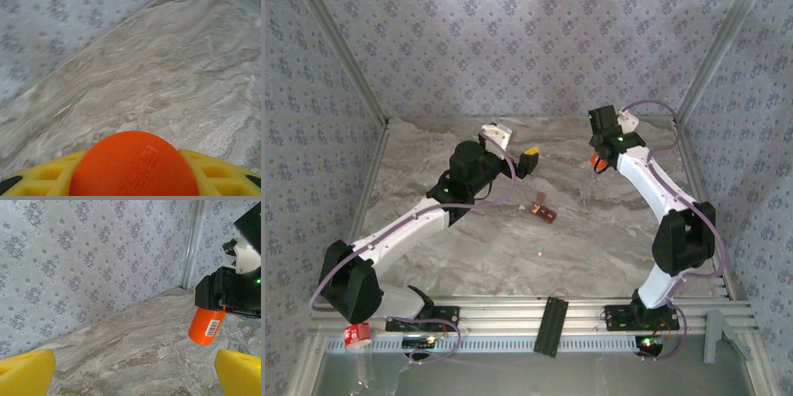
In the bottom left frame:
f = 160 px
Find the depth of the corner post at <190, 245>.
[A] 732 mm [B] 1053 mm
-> [A] 732 mm
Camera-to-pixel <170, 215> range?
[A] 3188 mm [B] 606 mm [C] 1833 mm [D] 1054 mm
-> [B] 606 mm
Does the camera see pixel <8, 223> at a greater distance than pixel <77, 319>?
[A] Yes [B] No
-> [B] No
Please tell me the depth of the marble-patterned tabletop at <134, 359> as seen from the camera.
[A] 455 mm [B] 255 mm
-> [A] 455 mm
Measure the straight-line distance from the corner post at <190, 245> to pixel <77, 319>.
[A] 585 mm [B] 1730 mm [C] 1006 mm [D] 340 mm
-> [A] 585 mm
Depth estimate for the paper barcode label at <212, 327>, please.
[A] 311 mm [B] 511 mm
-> [A] 311 mm
